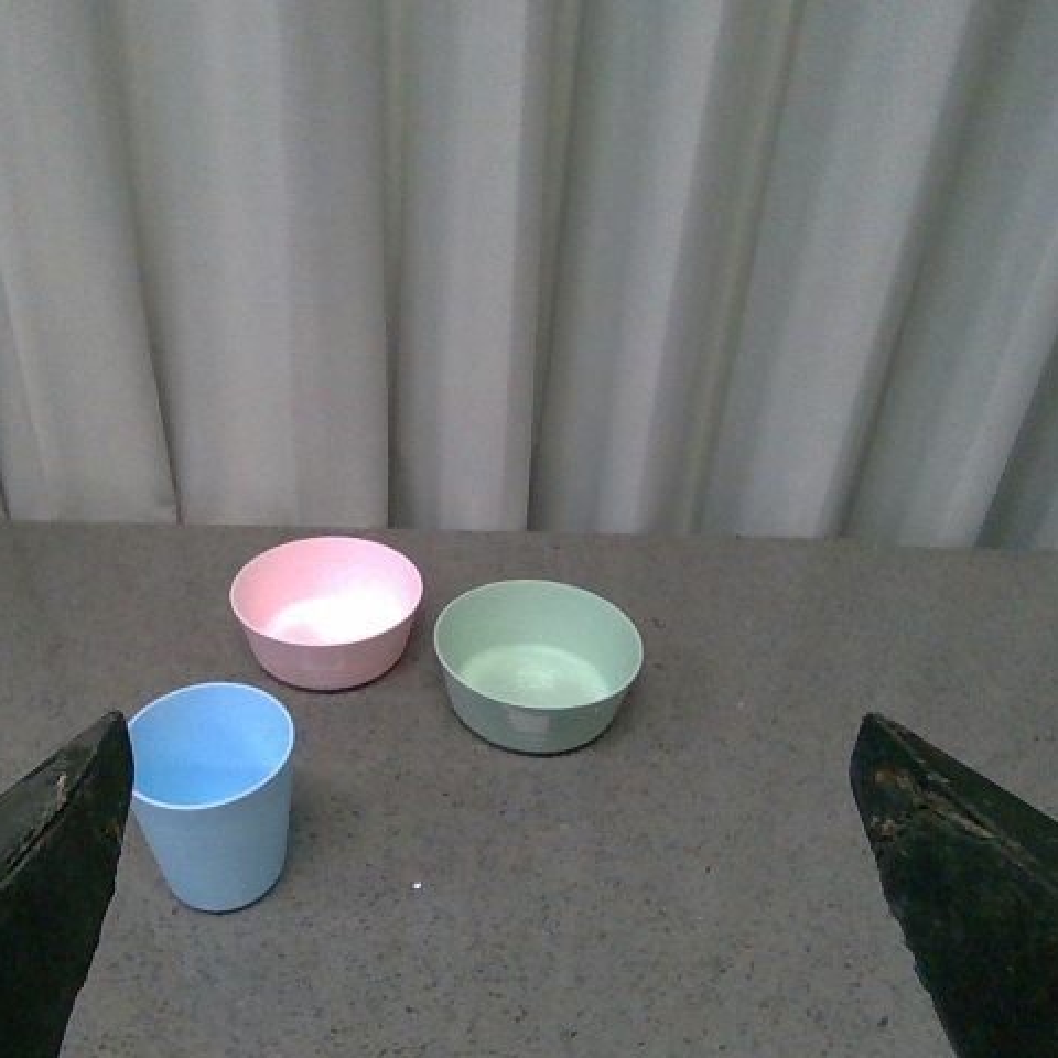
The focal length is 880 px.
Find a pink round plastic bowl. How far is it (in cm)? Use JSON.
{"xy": [325, 605], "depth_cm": 60.3}
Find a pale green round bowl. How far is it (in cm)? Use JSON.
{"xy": [541, 655], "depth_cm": 55.2}
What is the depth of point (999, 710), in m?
0.520
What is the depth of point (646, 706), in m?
0.523
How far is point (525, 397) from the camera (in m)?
0.660
